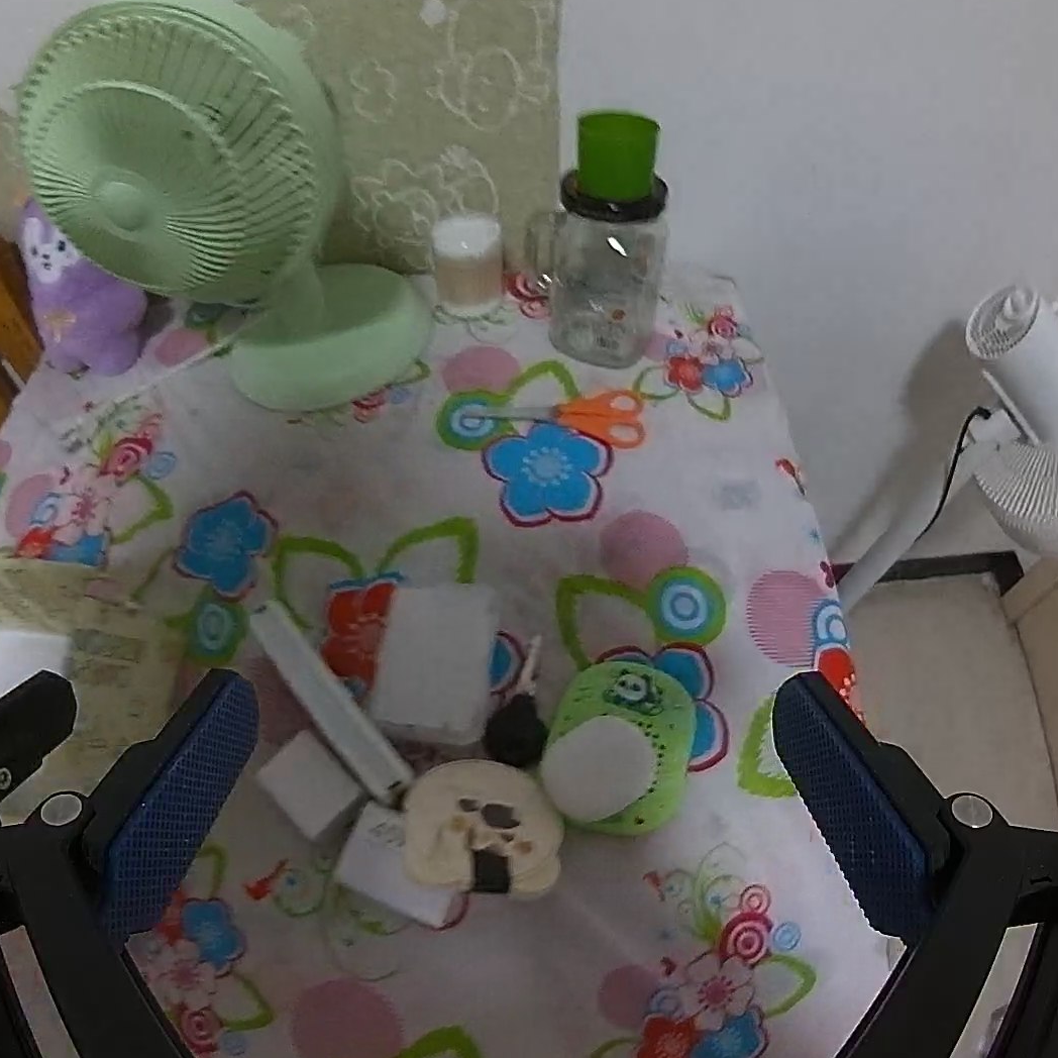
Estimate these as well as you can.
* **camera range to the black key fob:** 30.6 cm
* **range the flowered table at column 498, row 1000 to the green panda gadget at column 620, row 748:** 14.4 cm
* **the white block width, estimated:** 5.8 cm
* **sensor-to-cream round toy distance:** 25.3 cm
